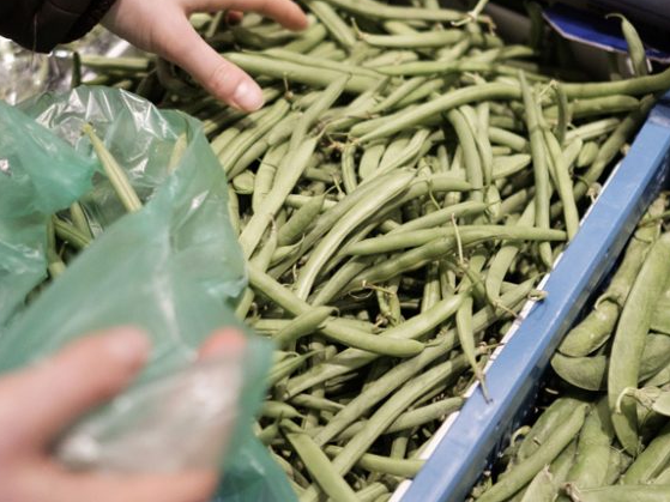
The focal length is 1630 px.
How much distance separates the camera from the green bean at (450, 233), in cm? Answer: about 101.3 cm
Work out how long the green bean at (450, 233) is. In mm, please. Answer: about 137 mm
